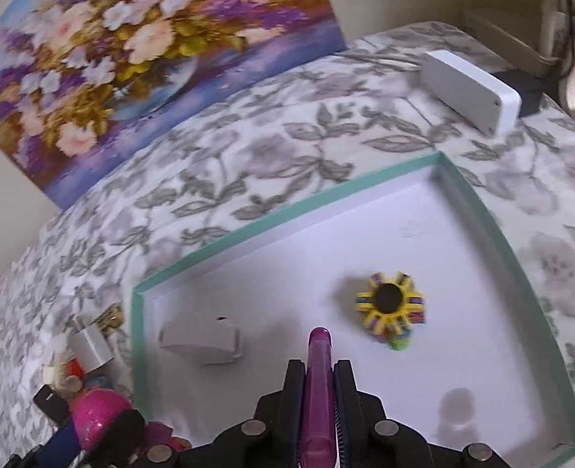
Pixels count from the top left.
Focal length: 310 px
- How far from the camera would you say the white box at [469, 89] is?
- It's about 23.0 cm away.
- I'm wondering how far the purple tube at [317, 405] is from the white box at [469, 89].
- ~29.0 cm
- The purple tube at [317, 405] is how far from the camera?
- 9.1 cm from the camera.
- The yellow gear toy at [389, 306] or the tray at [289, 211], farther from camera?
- Probably the tray.
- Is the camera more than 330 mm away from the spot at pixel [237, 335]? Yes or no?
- no
